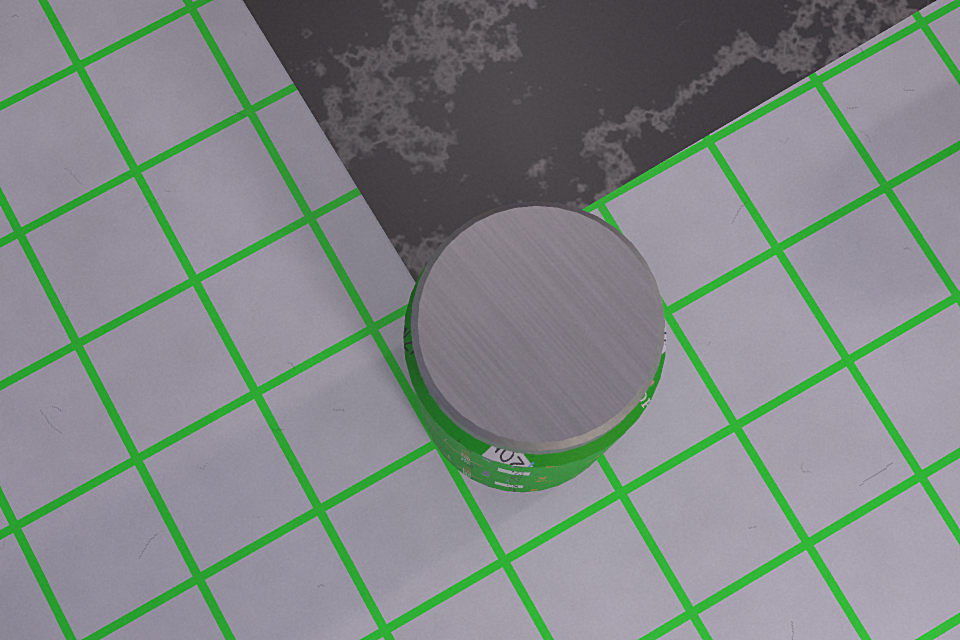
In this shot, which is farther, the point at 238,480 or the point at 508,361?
the point at 238,480

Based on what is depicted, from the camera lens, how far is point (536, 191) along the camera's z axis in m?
0.50

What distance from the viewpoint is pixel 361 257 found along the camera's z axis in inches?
19.60

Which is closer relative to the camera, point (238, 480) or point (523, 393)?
point (523, 393)

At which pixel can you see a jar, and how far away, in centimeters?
(533, 343), 35.1 centimeters

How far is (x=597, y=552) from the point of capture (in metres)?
0.48

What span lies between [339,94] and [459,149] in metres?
0.05

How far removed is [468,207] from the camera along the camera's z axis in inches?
19.74

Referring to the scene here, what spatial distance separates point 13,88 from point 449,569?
25.5cm

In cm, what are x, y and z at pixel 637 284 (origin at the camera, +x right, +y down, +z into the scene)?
(4.3, -1.0, 35.4)

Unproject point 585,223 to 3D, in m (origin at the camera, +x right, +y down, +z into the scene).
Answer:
(0.029, -0.027, 0.357)

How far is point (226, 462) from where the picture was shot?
482mm

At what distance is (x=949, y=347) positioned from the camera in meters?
0.49

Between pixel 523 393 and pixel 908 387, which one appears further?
pixel 908 387

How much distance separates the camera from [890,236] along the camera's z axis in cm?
50.0

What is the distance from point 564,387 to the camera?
13.71 inches

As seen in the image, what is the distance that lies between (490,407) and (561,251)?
0.05 metres

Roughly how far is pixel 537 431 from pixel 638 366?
3.3 centimetres
